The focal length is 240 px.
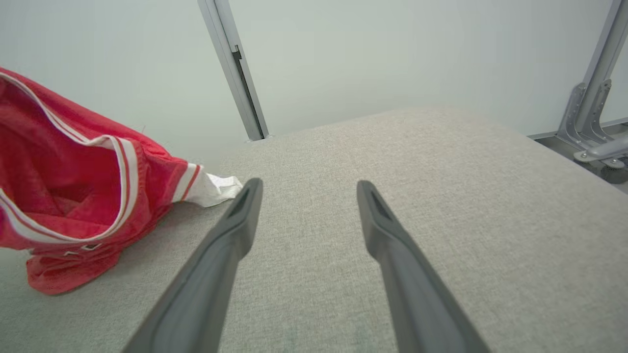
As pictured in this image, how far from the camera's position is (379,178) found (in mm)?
274

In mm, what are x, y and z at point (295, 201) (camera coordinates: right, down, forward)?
(-19, 31, 265)

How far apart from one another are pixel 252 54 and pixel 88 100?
0.474 metres

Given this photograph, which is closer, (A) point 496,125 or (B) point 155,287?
(B) point 155,287

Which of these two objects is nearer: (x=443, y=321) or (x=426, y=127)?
(x=443, y=321)

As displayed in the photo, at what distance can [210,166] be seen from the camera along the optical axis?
0.377 metres

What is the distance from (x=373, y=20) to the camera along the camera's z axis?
57.9 cm

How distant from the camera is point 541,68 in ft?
2.168

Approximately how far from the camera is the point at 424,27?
59.2 centimetres

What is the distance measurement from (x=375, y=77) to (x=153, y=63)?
1.899 feet

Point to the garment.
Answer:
(73, 206)

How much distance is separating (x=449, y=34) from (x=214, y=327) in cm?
77.0

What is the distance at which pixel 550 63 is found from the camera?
65.5 centimetres

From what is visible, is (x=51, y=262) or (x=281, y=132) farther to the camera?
(x=281, y=132)

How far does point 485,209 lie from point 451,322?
0.663ft

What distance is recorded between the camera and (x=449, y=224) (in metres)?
0.209

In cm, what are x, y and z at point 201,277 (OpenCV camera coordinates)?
(-2.9, 2.7, 6.2)

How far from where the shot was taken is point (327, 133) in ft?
1.329
